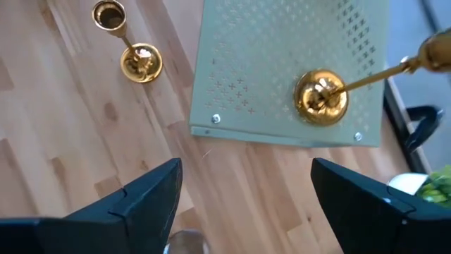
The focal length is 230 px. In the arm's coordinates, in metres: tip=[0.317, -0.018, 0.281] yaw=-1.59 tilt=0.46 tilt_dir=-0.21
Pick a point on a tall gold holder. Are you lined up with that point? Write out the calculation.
Tall gold holder: pixel (141, 60)
Where the gripper would land: (220, 153)
Gap right in the image ≈ -0.130 m
Gap up in the image ≈ 0.150 m
Image right, in the arm's axes = (cos(yaw), sin(yaw)) = (cos(-1.59), sin(-1.59)) = (-0.019, -1.000)
Image up, in the arm's axes = (-sin(yaw), cos(yaw)) = (1.000, -0.019)
Move = gap right * image right + gap up * image up = -0.130 * (-0.019, -1.000) + 0.150 * (1.000, -0.019) = (0.152, 0.127) m
New position = tip + move = (0.317, -0.018) + (0.152, 0.127) = (0.469, 0.109) m
Length of the move = sqrt(0.152^2 + 0.127^2) = 0.198 m
Lined up (within 0.02 m)? 0.198 >= 0.02, so no
